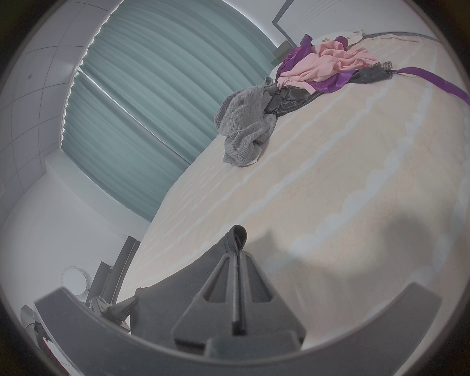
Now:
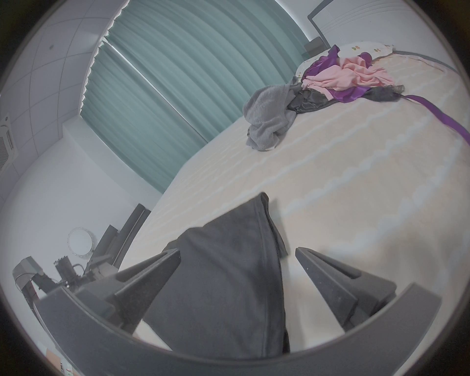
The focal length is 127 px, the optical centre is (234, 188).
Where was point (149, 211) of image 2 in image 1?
[139, 243]
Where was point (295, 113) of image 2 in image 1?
[275, 116]
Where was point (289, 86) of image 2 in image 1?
[263, 87]
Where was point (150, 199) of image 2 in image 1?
[140, 230]
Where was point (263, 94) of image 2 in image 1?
[234, 100]
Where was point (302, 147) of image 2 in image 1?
[294, 153]
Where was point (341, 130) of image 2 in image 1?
[339, 122]
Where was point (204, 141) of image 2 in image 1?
[187, 163]
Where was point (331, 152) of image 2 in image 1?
[337, 153]
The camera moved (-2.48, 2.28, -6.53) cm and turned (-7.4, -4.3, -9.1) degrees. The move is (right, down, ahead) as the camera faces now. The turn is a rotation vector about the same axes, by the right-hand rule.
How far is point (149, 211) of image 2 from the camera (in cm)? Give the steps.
In image 1: (139, 243)
Lens distortion: too large to triangulate
Depth: about 214.2 cm
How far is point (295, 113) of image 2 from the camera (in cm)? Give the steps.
In image 1: (275, 116)
Lens distortion: too large to triangulate
Depth: about 33.3 cm
